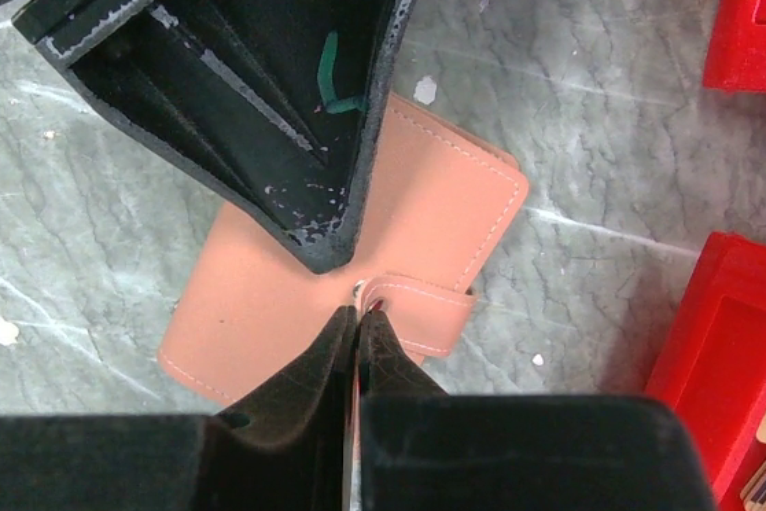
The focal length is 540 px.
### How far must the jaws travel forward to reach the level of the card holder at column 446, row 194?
26 mm

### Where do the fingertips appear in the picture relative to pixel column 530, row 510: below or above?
above

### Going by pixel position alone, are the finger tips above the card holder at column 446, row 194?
no

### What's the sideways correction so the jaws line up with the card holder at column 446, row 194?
21 mm right

